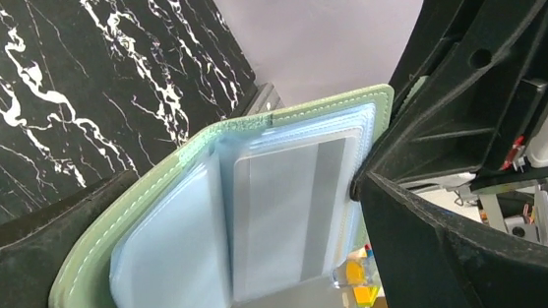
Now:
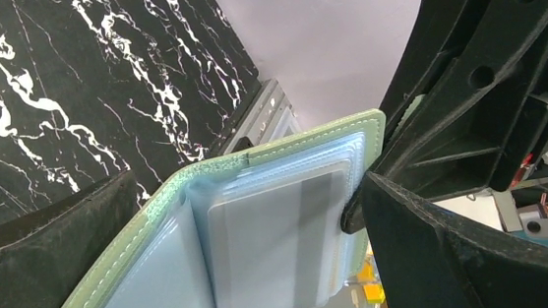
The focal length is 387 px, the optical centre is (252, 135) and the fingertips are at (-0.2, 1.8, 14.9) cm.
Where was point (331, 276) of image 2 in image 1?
[337, 245]
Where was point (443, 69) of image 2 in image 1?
[445, 53]
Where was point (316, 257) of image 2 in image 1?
[325, 222]
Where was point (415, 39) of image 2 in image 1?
[420, 28]
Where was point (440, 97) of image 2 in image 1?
[442, 77]
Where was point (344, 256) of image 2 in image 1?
[350, 227]
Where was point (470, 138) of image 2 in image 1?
[468, 120]
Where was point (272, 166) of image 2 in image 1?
[293, 127]
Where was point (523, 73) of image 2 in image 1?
[517, 58]
